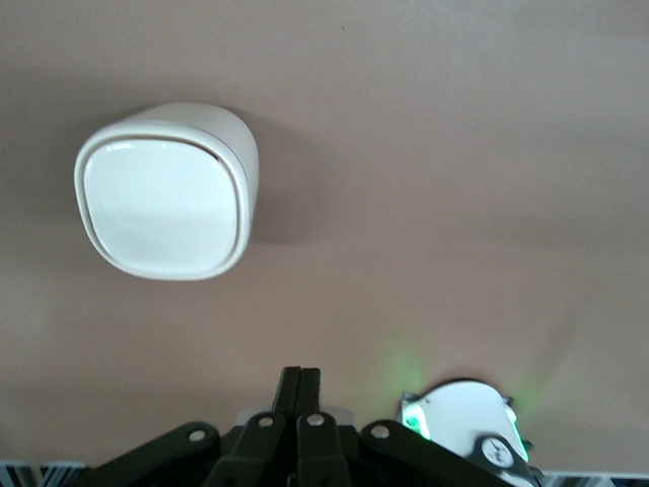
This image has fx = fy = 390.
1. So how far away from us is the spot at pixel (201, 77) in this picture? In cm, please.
37.9 centimetres.
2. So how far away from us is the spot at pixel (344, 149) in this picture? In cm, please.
42.2 centimetres.
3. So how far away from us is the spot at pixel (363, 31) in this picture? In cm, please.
36.7 centimetres.
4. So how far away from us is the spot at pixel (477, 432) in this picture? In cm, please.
54.7 centimetres.
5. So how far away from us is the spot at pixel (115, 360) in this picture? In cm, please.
55.6 centimetres.
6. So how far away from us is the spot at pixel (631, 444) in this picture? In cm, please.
72.7 centimetres.
